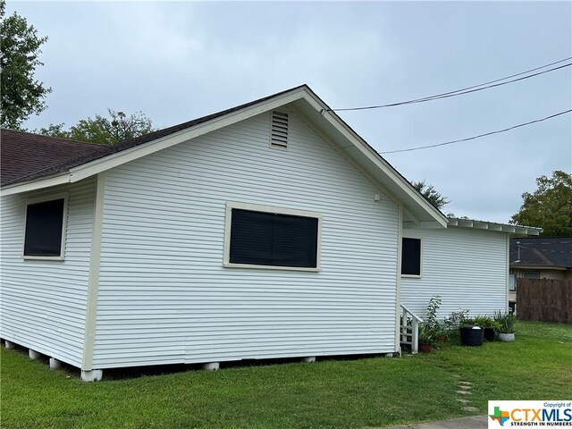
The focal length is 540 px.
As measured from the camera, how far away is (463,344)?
13.0 meters

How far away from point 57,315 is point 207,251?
8.01 ft

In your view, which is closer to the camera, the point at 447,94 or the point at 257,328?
the point at 257,328

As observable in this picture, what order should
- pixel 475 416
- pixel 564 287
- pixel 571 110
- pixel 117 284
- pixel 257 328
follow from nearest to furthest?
pixel 475 416 → pixel 117 284 → pixel 257 328 → pixel 571 110 → pixel 564 287

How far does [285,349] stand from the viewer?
9438 mm

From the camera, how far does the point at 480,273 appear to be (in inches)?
584

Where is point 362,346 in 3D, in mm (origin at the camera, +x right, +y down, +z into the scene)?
(1470, 2536, 10453)

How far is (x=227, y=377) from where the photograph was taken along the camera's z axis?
8.00 m

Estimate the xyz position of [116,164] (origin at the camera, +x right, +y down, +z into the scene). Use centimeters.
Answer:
(-234, -68, 750)

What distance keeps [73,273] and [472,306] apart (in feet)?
34.7

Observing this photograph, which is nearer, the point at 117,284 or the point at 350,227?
the point at 117,284

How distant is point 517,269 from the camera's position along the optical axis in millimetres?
28859

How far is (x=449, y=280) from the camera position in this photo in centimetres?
1404

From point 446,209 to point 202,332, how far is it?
41746mm

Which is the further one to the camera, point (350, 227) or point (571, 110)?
point (571, 110)

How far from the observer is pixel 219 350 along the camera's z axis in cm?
870

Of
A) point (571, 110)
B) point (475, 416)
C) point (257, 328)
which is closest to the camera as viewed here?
point (475, 416)

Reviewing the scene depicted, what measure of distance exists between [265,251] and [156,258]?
1.94m

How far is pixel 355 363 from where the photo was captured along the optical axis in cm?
982

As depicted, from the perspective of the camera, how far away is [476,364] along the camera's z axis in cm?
1042

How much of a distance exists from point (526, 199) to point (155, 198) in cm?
4501

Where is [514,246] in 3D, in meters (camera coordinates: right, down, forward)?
(13.05, 1.81, 31.05)

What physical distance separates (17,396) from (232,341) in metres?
3.33
